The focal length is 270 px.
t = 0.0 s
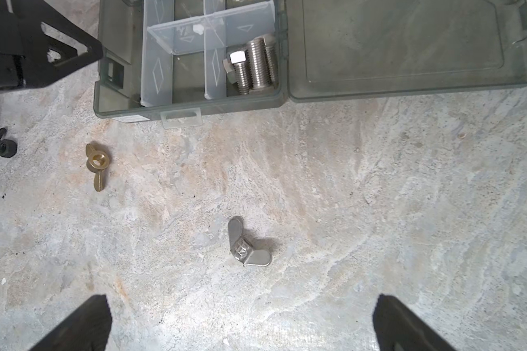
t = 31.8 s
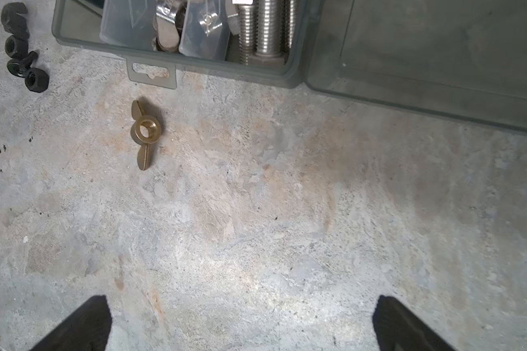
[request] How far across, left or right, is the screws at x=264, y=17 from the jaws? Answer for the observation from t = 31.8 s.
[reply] 17 millimeters to the right, roughly.
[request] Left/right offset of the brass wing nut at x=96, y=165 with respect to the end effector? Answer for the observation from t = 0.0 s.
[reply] Approximately 162 millimeters to the left.
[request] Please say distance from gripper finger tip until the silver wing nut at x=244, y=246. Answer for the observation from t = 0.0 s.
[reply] Distance is 167 millimeters.
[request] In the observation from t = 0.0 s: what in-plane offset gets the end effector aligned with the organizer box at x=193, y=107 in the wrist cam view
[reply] You'd go 42 millimeters to the left and 9 millimeters up.
